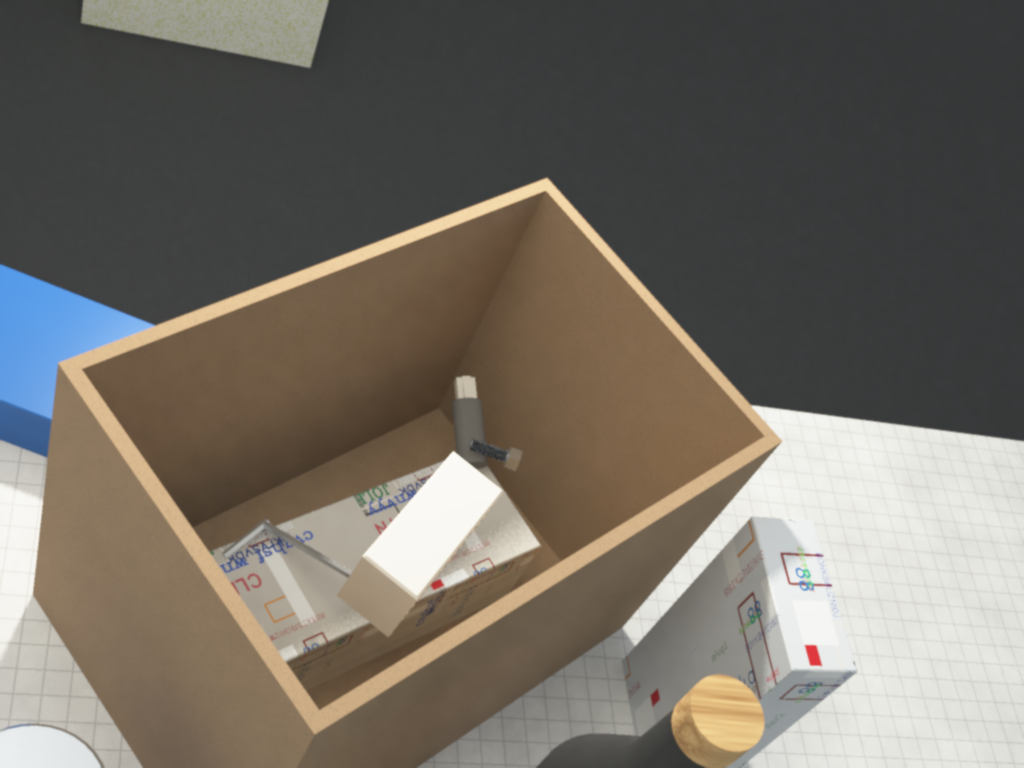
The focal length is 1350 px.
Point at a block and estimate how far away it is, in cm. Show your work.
Pixel: (419, 544)
Opposite edges: (361, 614), (476, 470)
Size in the image = sqrt((476 - 361)^2 + (614 - 470)^2) = 184 px
Actual size: about 9.3 cm
Depth = focal length * actual size / size in the image = 1350 * 9.3 / 184 = 68.2 cm
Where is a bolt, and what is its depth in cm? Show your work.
Pixel: (507, 457)
Opposite edges: (469, 444), (520, 461)
Size in the image = sqrt((520 - 469)^2 + (461 - 444)^2) = 54 px
Actual size: about 3.2 cm
Depth = focal length * actual size / size in the image = 1350 * 3.2 / 54 = 80.0 cm
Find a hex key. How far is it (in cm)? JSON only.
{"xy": [287, 539], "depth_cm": 72.6}
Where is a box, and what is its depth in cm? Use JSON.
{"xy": [749, 631], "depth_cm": 70.8}
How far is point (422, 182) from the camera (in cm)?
201.1
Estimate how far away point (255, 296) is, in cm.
64.7
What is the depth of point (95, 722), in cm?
72.5
